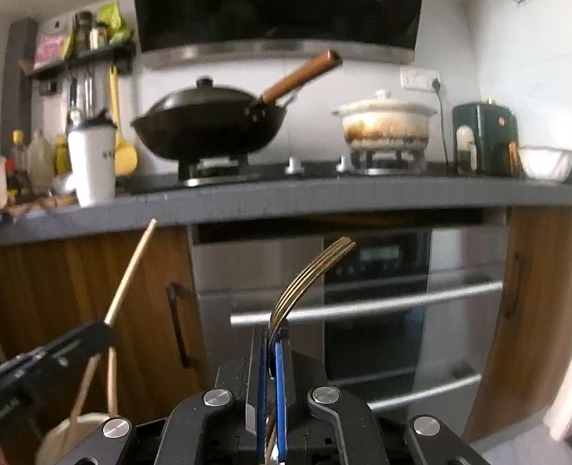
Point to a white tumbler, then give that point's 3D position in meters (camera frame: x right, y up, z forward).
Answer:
[89, 163], at (-0.301, 0.111, 0.427)

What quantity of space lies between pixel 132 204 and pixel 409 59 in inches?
39.99

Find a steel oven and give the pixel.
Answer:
(402, 306)

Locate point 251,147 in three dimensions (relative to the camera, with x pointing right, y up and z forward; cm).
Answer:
(-7.3, 18.5, 68.5)

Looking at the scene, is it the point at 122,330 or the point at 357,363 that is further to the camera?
the point at 357,363

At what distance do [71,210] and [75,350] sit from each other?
1.140 feet

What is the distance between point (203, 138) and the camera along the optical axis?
62.3 centimetres

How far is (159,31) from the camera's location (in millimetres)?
796

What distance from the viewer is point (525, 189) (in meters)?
0.50

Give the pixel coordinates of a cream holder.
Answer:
(60,442)

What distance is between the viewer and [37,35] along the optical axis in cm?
78.0

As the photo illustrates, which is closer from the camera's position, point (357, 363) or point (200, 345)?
point (200, 345)

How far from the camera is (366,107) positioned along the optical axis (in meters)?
0.69

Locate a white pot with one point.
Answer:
(382,121)

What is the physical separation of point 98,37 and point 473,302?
4.019 ft

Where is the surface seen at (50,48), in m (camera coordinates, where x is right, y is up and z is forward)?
(-0.790, 0.652, 0.755)

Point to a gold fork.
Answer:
(309, 275)

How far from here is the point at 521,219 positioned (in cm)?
53.6

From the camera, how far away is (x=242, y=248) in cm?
48.2

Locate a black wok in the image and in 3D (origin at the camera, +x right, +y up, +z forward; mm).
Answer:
(213,126), at (-138, 208, 598)

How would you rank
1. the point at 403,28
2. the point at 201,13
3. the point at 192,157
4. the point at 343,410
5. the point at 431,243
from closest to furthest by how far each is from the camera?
the point at 343,410
the point at 431,243
the point at 192,157
the point at 201,13
the point at 403,28

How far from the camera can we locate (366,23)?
2.820 feet

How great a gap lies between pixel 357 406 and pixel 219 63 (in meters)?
1.09
